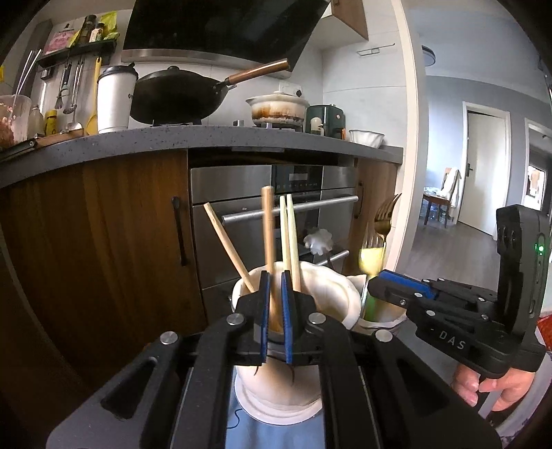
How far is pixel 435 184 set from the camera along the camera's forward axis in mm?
2650

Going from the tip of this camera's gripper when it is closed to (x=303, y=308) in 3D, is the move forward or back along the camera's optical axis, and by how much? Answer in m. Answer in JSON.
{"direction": "back", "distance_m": 0.043}

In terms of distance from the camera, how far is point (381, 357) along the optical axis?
0.177ft

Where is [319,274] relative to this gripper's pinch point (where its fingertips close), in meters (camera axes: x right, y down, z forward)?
(0.036, 0.002, 0.029)

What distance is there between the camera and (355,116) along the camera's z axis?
43.03 inches

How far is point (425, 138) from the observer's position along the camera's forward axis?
2.985 ft

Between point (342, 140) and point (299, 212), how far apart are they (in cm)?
26.4

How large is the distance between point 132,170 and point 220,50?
0.809 meters

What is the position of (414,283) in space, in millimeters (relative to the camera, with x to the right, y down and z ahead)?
(123, 49, 150)

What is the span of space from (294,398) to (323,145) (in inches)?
22.59

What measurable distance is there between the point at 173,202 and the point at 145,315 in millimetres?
280

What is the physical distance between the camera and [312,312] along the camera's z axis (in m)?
0.086

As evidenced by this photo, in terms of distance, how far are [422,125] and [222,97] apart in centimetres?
101.8

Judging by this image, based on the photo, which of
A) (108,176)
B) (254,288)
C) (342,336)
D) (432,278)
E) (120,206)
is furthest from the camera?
(432,278)

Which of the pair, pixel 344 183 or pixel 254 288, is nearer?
pixel 254 288

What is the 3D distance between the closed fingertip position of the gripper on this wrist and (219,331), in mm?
64

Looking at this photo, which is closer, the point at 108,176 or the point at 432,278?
the point at 108,176

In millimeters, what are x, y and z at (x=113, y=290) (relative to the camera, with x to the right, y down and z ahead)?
(-343, 137, 345)

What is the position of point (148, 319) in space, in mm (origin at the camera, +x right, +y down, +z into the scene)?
(-301, 223, 411)

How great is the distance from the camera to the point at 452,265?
138.9 cm

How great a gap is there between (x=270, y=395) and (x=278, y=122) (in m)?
0.809

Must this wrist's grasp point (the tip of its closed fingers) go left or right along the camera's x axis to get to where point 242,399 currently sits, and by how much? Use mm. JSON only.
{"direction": "left", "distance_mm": 30}

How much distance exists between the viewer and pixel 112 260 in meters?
0.334

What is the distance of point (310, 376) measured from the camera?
0.107 m

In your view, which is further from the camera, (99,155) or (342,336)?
(99,155)

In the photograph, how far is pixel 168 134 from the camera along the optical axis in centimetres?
31.6

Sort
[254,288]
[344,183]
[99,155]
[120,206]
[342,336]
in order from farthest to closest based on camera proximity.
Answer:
[344,183]
[120,206]
[99,155]
[254,288]
[342,336]
